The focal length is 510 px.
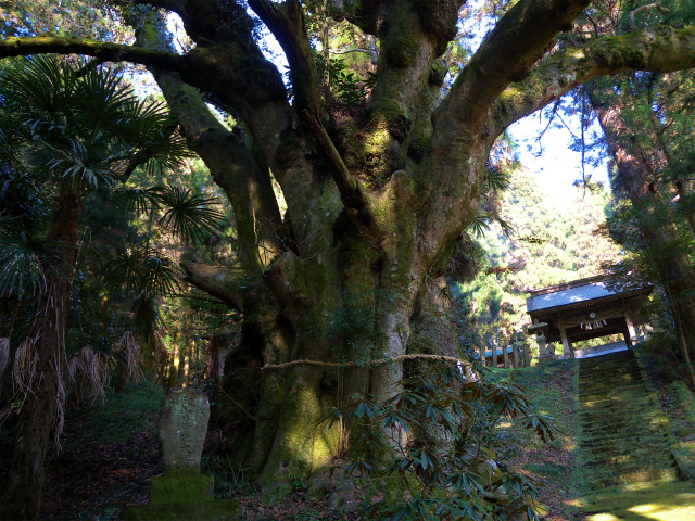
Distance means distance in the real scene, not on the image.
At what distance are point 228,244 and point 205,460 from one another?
30.6 ft

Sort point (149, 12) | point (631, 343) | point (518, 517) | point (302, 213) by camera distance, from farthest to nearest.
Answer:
point (631, 343), point (149, 12), point (302, 213), point (518, 517)

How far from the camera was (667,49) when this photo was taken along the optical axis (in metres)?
5.91

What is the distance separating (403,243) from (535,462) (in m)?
5.02

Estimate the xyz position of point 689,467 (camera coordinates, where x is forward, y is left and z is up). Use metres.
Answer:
(7.13, -4.77, -2.89)

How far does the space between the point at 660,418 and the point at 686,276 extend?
3.23 m

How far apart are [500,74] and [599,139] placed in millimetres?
8893

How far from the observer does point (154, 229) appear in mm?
13695

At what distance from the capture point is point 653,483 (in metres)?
7.20

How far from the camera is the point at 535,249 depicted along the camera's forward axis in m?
29.3

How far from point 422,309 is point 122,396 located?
8412 millimetres

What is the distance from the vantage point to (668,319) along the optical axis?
11.3m

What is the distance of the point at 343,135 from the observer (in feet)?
19.8

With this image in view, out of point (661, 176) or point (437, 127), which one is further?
point (661, 176)

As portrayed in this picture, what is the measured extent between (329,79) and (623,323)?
1402 cm

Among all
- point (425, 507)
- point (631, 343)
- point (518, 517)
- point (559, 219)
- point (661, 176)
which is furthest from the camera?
point (559, 219)

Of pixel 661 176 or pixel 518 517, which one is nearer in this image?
pixel 518 517

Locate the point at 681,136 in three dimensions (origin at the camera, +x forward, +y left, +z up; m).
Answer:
(9.68, -6.33, 2.36)

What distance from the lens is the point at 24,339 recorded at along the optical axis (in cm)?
524

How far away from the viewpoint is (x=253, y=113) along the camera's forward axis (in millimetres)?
6578

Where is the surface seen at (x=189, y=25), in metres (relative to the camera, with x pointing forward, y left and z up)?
(7.01, 2.17, 3.23)

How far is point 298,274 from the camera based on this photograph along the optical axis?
18.0 ft

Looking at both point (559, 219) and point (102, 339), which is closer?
point (102, 339)
